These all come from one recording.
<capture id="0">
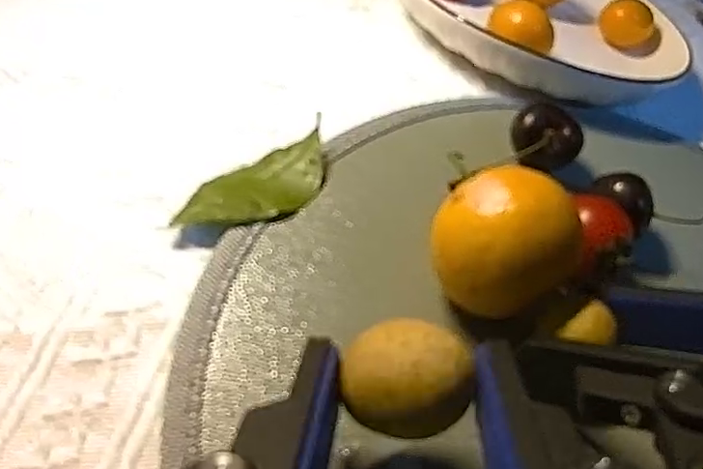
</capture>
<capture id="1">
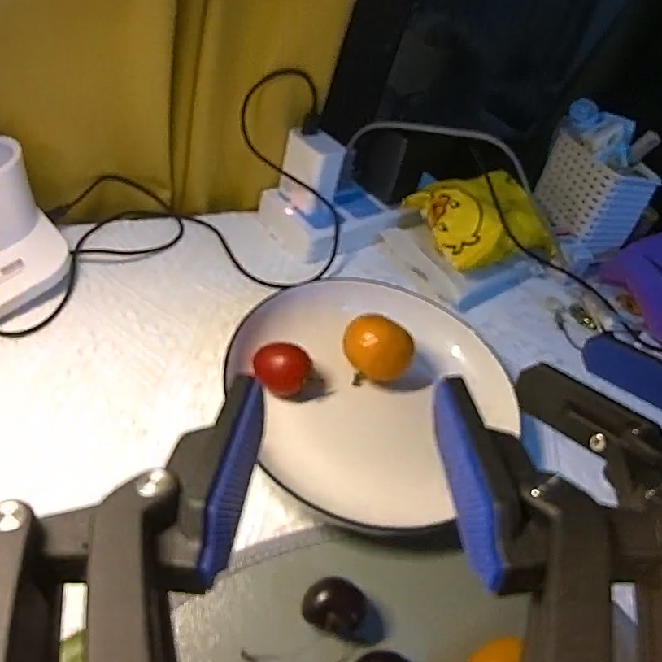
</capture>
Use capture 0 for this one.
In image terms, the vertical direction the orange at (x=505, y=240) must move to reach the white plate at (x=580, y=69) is up.
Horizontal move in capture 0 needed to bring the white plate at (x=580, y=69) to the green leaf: left.
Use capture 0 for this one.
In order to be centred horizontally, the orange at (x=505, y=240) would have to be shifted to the left.
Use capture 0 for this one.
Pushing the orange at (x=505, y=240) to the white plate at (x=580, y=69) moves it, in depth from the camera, farther
